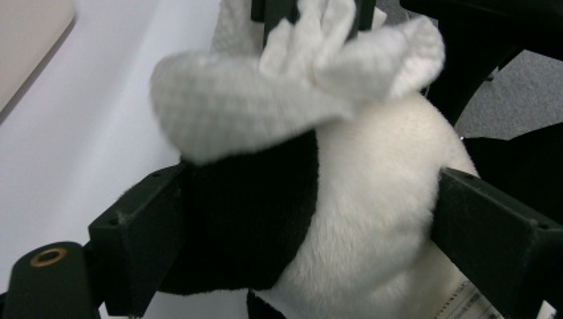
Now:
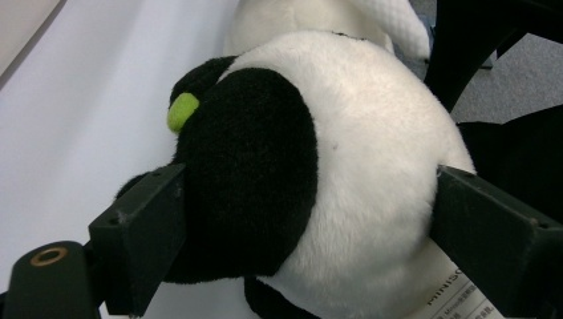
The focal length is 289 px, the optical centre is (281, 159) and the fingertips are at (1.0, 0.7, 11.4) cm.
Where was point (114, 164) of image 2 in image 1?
[124, 175]
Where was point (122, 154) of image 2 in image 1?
[132, 166]
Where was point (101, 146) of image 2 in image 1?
[111, 159]
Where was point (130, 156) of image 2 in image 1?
[141, 169]
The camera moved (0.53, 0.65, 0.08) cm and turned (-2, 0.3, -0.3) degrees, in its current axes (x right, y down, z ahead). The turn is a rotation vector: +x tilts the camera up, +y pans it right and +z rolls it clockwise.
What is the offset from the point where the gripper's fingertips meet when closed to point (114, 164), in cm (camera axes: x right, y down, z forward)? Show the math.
In image 1: (124, 175)
Lens distortion: small
Corrected for the turn = (124, 175) rotated by (2, -0.3, 0.3) degrees = (122, 164)
Disparity in x = 122 - 114 = 8 px, too small to triangulate
Depth by eye ~ 23.3 cm
Right of the camera = (x - centre x) * depth / focal length = (114 - 281) * 23.3 / 289 = -13.5 cm
Down from the camera = (y - centre y) * depth / focal length = (164 - 159) * 23.3 / 289 = 0.4 cm
Offset = (right, down, depth) - fingertips = (-13.5, 0.4, 23.3) - (1.0, 0.7, 11.4) = (-14.5, -0.3, 11.9) cm
Would closing now pinch that exact spot? no
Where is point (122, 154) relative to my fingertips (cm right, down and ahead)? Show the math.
In image 1: (132, 166)
Lens distortion: small
Corrected for the turn = (132, 166) rotated by (2, -0.3, 0.3) degrees = (130, 155)
Disparity in x = 130 - 122 = 8 px, too small to triangulate
Depth by eye ~ 23.7 cm
Right of the camera = (x - centre x) * depth / focal length = (122 - 281) * 23.7 / 289 = -13.0 cm
Down from the camera = (y - centre y) * depth / focal length = (154 - 159) * 23.7 / 289 = -0.4 cm
Offset = (right, down, depth) - fingertips = (-13.0, -0.4, 23.7) - (1.0, 0.7, 11.4) = (-14.0, -1.1, 12.3) cm
Would closing now pinch that exact spot? no
